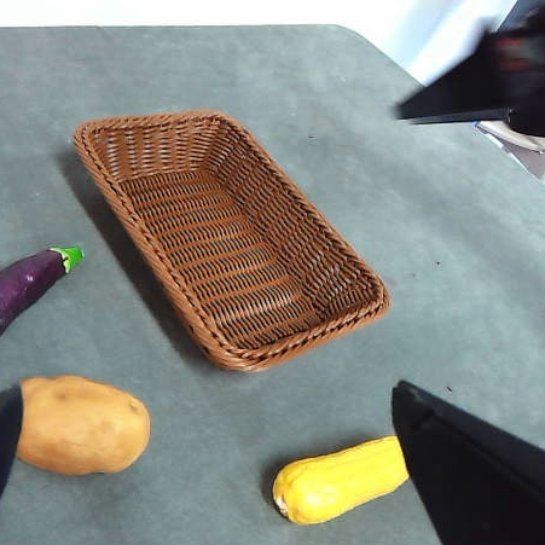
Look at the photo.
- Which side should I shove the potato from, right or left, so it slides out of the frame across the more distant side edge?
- left
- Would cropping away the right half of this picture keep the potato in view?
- yes
